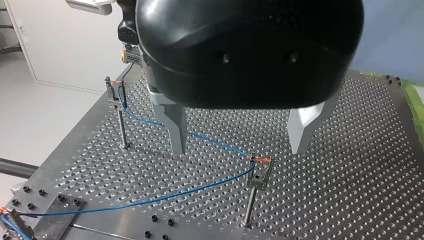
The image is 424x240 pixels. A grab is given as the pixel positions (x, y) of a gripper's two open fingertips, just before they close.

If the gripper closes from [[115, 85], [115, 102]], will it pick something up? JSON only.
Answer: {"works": true}

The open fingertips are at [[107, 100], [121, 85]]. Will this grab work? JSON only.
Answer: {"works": true}

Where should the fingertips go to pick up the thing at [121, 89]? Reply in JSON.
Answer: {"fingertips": [[93, 92], [137, 96]]}

